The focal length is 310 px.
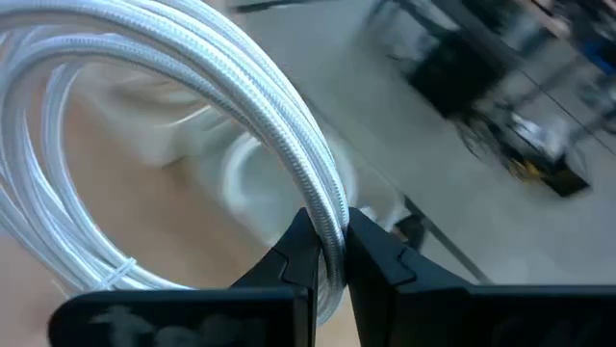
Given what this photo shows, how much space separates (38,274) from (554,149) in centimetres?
330.3

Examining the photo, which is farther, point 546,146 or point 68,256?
point 546,146

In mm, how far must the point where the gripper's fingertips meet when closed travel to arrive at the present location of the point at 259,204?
219

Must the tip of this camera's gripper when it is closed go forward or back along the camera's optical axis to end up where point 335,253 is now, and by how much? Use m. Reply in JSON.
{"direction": "back", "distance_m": 0.018}

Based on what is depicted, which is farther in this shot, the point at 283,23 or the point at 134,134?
the point at 283,23

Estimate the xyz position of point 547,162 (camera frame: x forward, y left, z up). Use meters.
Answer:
(2.571, -1.992, 0.079)

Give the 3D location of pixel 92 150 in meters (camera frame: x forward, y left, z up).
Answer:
(0.298, 0.205, 0.020)

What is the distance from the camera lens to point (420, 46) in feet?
9.664

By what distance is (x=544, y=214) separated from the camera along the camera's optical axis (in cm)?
234.9

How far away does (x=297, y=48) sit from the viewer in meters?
2.093

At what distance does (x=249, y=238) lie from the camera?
0.318m

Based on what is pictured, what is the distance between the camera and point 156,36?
7.4 centimetres

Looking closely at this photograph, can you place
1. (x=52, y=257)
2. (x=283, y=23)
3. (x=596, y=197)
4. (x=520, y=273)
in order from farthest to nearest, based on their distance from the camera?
(x=596, y=197), (x=283, y=23), (x=520, y=273), (x=52, y=257)

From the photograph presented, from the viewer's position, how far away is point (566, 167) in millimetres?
2530

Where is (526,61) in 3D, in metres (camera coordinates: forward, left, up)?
(2.370, -1.682, 0.844)

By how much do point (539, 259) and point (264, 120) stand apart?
2.537 m

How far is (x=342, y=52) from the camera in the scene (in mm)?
2307

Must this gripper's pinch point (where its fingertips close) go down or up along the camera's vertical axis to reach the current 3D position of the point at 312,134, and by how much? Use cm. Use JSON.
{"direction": "up", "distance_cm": 2.9}

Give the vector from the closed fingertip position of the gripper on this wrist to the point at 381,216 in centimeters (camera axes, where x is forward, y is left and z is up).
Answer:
(21.3, -6.6, -2.7)

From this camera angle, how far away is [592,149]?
315.7 cm

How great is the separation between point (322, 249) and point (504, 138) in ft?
10.197

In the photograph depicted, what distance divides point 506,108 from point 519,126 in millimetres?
216

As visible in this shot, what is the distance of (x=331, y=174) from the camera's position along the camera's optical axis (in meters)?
0.092

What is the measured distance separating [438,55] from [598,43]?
56.12 inches

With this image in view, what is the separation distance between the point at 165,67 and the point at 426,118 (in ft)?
8.118

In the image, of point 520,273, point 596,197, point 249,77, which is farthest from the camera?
point 596,197
